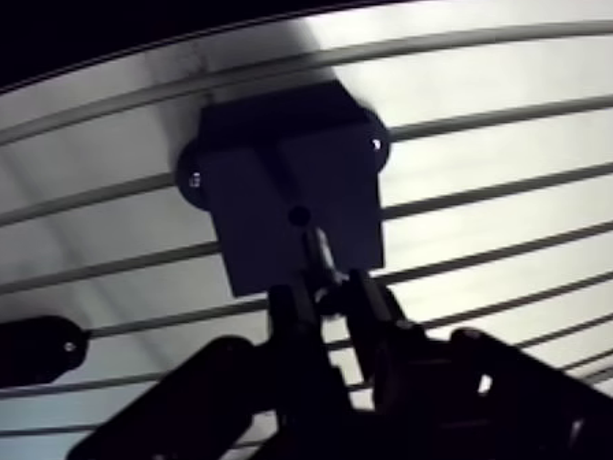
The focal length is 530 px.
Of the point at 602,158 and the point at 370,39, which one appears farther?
the point at 602,158

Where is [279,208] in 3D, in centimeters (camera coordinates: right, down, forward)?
(-1.1, -0.9, 22.6)

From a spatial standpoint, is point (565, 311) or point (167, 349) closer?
point (167, 349)

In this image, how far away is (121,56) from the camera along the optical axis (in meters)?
0.247

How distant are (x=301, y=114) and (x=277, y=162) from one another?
3.2cm

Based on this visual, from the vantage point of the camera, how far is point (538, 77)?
284mm

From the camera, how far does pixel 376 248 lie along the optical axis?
244 millimetres

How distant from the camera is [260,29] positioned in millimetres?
251

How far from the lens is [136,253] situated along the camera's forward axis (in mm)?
306

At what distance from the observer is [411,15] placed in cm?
25.7

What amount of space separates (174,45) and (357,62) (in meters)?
0.096

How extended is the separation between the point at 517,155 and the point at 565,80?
2.28 inches

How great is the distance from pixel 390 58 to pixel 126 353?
0.856 feet

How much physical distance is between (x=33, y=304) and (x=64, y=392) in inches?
3.54

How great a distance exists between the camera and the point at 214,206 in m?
0.220

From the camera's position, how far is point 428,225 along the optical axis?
0.327 meters

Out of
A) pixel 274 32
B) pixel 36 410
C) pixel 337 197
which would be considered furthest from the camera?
pixel 36 410

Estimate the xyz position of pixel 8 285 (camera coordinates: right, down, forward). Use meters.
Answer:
(-0.199, 0.037, 0.311)

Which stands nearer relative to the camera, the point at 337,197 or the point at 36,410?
the point at 337,197

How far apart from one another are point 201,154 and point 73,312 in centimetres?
18.0

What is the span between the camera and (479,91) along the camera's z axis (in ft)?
0.932

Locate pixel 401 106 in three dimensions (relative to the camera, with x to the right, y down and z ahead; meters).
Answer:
(0.054, -0.068, 0.283)

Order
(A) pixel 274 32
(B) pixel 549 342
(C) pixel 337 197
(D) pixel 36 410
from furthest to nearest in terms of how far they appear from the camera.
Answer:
(B) pixel 549 342 > (D) pixel 36 410 > (A) pixel 274 32 > (C) pixel 337 197
